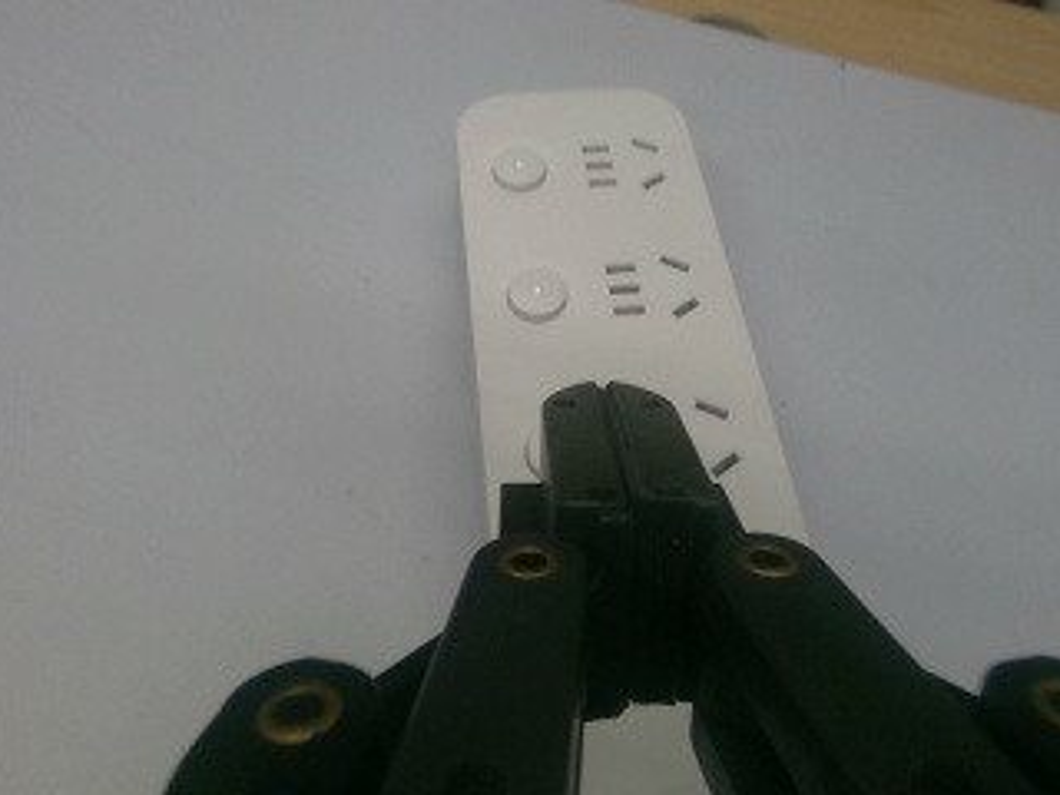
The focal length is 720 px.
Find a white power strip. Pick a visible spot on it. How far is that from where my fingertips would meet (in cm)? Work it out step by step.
Where the fingertips would meet: pixel (579, 439), depth ≈ 11.2 cm
White power strip: pixel (601, 250), depth ≈ 19.2 cm
Forward = object depth − fingertip depth = 19.2 − 11.2 = 8.0 cm
Right of the fingertips ≈ 1.2 cm
Down from the fingertips ≈ -4.6 cm
Straight-line distance = √(forward² + right² + down²) = √(8.0² + 1.2² + (-4.6)²) = 9.3 cm
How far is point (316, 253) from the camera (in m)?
0.228
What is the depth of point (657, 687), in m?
0.077
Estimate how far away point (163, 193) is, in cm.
23.8
